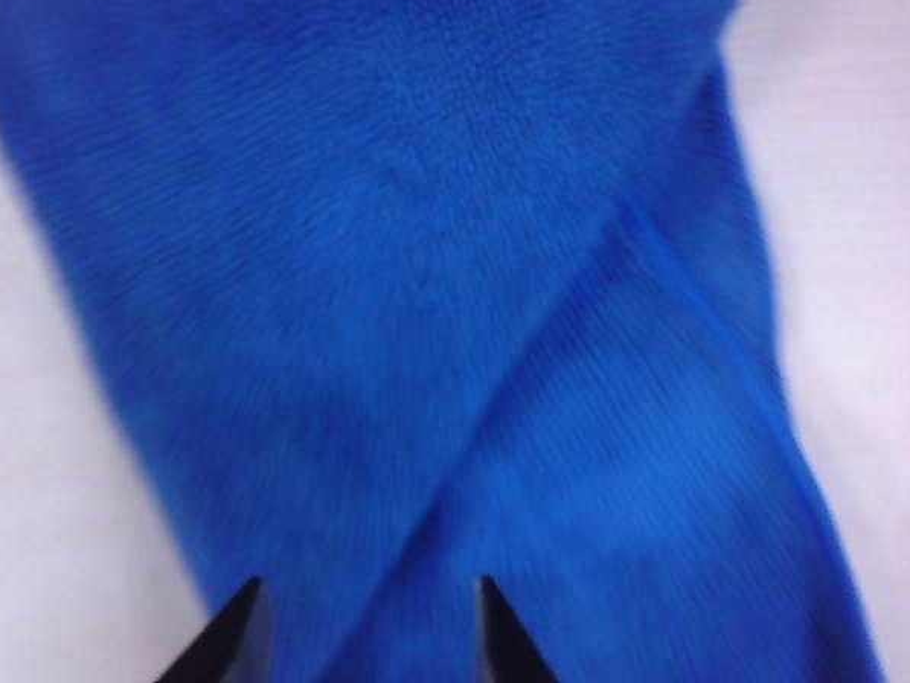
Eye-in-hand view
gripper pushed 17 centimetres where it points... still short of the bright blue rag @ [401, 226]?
no
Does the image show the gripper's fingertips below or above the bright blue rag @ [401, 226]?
below
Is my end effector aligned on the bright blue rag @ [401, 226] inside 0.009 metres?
no
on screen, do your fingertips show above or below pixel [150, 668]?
above
